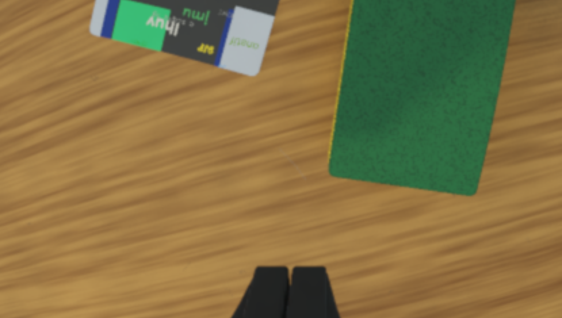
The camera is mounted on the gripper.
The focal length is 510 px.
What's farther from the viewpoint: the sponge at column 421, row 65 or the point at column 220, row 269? The point at column 220, row 269 is the more distant one.
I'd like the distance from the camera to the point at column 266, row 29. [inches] The depth is 8.7 inches.
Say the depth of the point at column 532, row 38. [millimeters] Roughly 211 millimeters from the viewpoint.
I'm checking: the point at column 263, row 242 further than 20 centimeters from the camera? yes
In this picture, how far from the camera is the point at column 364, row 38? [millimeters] Its depth is about 193 millimeters.
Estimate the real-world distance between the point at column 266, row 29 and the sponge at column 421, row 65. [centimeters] About 7.2 centimeters apart.
